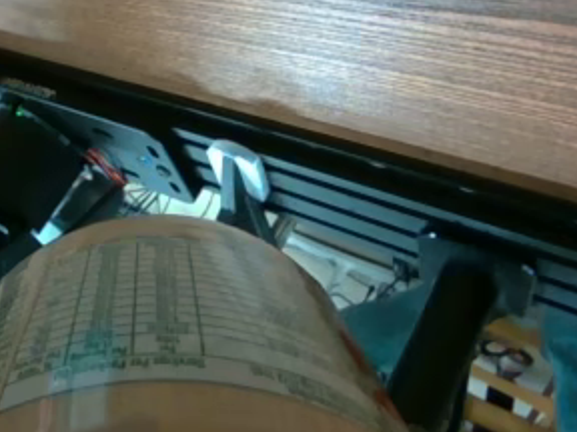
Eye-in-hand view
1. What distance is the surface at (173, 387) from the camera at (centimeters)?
Somewhere near 6.7 cm.
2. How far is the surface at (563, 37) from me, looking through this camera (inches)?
It's roughly 7.7 in from the lens.
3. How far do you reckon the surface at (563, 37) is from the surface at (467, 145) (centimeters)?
The distance is about 6.6 cm.
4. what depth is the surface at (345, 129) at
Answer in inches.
It's about 11.2 in away.
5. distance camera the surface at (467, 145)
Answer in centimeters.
The camera is 25.7 cm from the surface at (467, 145).
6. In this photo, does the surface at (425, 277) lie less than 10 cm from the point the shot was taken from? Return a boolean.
False
